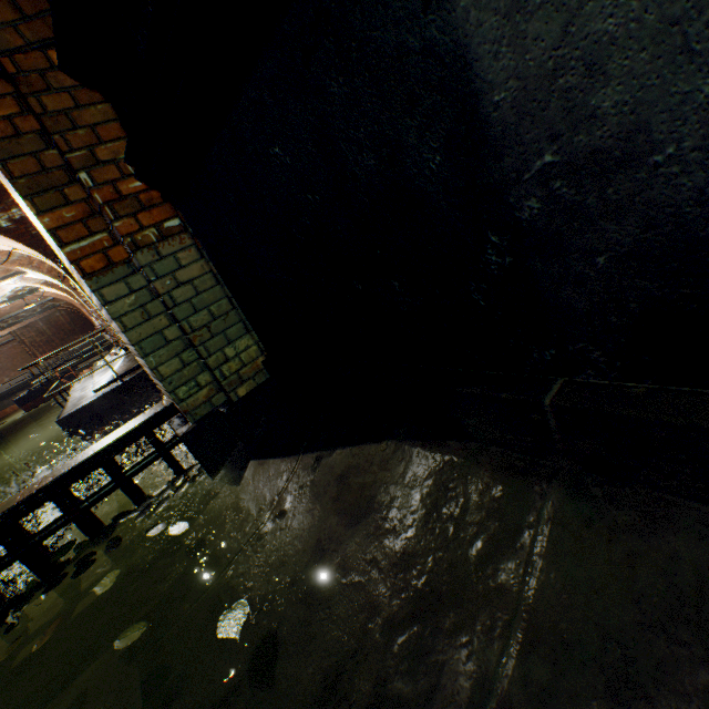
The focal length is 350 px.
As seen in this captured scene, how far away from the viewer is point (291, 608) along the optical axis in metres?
1.35

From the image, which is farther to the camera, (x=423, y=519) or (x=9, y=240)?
(x=9, y=240)

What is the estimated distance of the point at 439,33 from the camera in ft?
2.38

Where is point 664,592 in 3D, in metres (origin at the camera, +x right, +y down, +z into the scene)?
(0.64, 0.49, 0.73)

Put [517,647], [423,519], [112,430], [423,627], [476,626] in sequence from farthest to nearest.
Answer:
1. [112,430]
2. [423,519]
3. [423,627]
4. [476,626]
5. [517,647]

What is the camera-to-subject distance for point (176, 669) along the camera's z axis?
4.58 feet

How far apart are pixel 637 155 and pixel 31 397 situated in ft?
117

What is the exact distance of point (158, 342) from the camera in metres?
2.31

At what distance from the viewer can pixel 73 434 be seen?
8117 millimetres

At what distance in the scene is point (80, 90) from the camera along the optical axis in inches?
75.3

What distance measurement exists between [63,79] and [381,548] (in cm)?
276

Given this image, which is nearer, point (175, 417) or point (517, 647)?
point (517, 647)

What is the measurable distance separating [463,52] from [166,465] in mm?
3443

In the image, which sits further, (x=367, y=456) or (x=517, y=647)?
(x=367, y=456)

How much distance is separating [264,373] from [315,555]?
55.1 inches

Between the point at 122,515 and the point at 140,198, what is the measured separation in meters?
2.08

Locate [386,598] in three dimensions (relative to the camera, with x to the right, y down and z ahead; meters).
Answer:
(0.10, 0.79, 1.15)

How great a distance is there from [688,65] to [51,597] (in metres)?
3.83

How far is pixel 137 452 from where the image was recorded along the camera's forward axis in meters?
3.83

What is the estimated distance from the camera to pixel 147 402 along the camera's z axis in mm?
9023

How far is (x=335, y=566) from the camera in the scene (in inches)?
53.6

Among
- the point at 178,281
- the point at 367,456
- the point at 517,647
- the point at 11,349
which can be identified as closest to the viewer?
the point at 517,647

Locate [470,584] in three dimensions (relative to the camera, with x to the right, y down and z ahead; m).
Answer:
(0.33, 0.66, 1.01)
